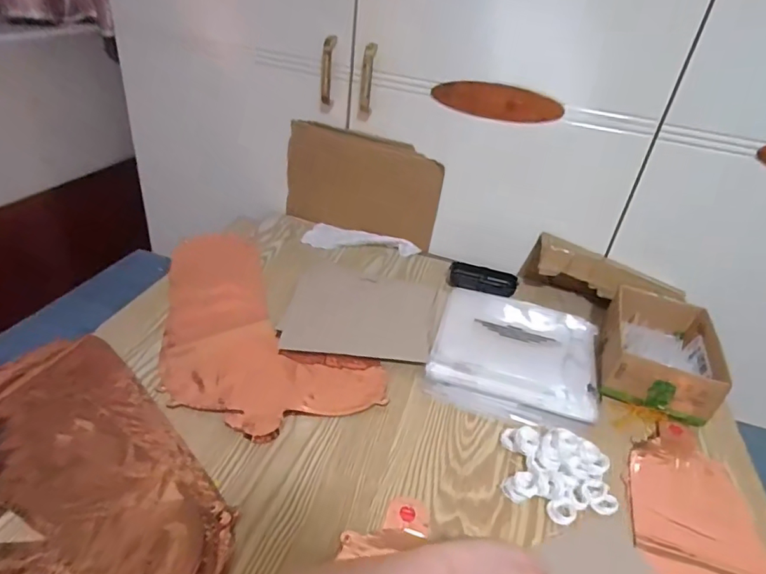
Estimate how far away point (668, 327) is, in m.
0.627
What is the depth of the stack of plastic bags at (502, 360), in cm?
65.7
